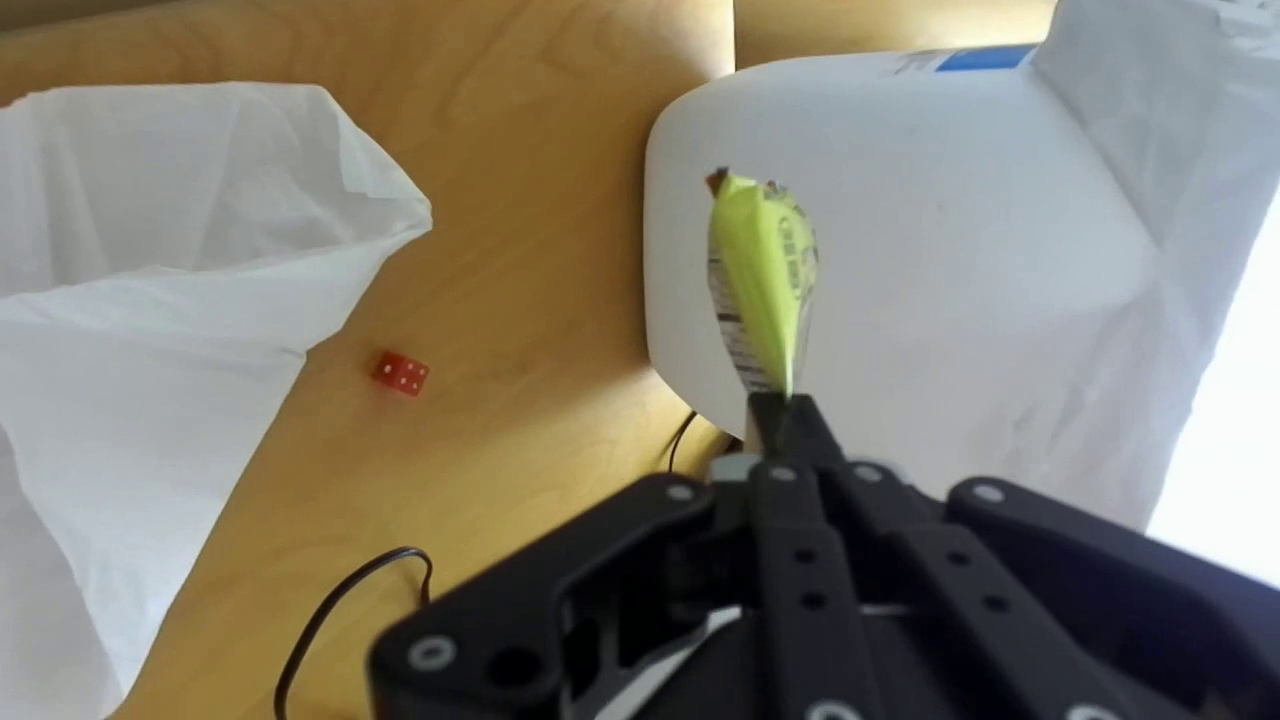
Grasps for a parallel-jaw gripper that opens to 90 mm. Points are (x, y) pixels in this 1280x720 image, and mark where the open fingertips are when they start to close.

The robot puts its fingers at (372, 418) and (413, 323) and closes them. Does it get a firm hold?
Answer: Yes

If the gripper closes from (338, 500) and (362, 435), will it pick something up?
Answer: No

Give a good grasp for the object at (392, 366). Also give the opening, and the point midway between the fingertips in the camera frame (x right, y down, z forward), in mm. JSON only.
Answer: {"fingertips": [[384, 403], [408, 340]], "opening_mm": 29, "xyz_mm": [-110, 4, 325]}

